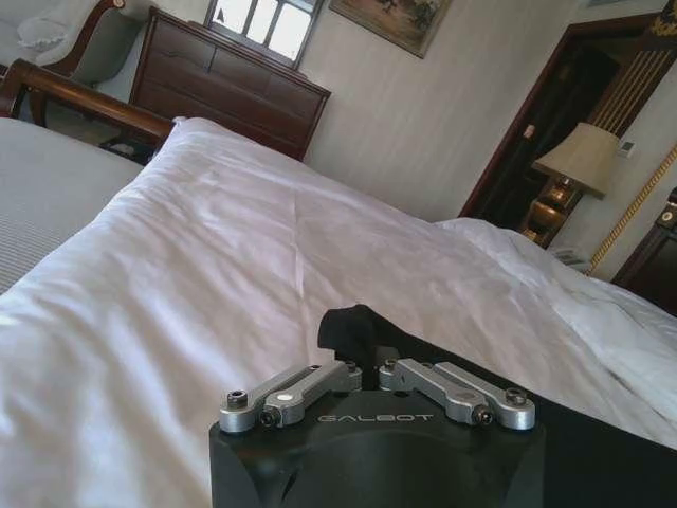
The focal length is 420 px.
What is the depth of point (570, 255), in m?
2.219
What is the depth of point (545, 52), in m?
3.291
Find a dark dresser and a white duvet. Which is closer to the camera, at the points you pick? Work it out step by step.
Dark dresser: pixel (194, 73), depth ≈ 255.4 cm
White duvet: pixel (198, 286), depth ≈ 51.0 cm
Depths: 51.0 < 255.4
Closer: white duvet
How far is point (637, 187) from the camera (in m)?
2.213
